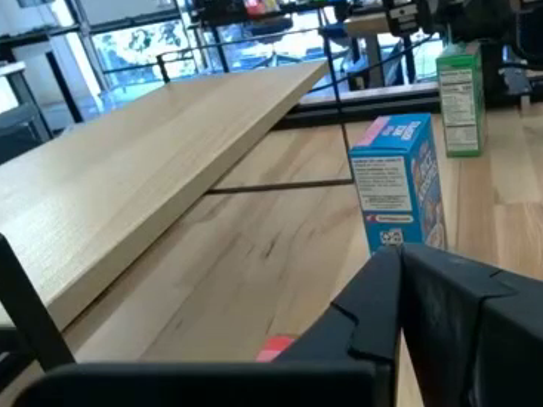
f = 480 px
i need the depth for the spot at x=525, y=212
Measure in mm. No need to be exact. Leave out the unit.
410

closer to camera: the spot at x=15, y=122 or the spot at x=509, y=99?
spot at x=509, y=99

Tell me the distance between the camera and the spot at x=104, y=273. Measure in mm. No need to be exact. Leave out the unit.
211

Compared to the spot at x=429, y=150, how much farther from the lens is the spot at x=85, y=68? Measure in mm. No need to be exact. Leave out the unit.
3854

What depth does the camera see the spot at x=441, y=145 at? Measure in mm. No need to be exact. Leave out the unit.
594

